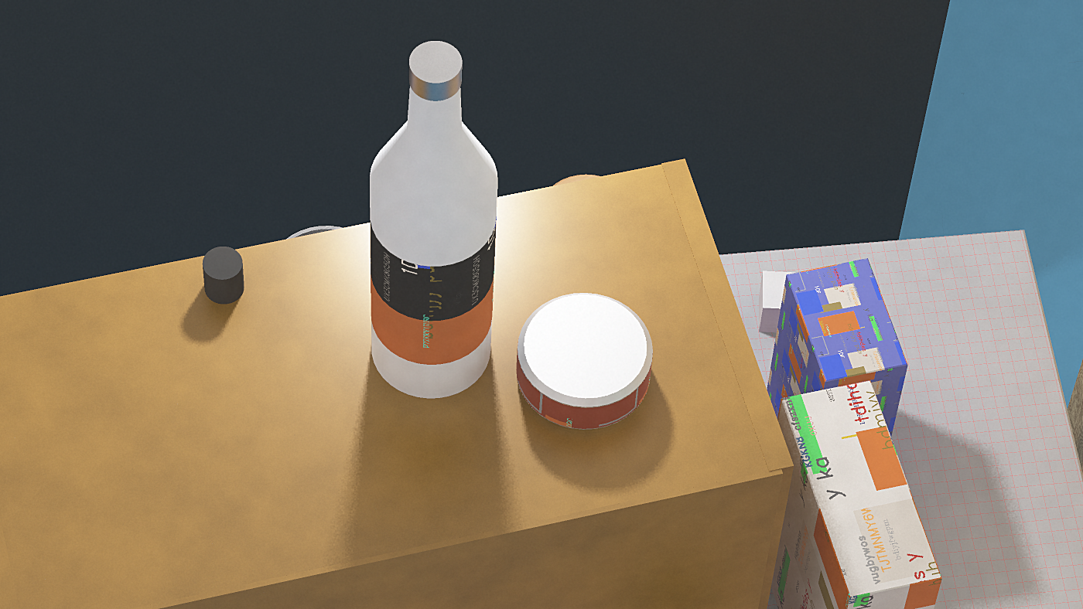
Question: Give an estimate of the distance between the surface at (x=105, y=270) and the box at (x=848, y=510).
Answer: About 1.01 metres.

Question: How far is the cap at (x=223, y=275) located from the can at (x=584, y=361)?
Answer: About 0.24 metres.

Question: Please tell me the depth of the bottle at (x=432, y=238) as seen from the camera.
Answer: About 2.05 metres.

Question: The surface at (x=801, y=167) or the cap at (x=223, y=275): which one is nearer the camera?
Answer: The cap at (x=223, y=275).

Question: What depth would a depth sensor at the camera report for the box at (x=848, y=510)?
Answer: About 2.31 metres.

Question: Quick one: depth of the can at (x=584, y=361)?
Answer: About 2.17 metres.

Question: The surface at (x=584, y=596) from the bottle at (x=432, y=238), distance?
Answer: About 0.31 metres.

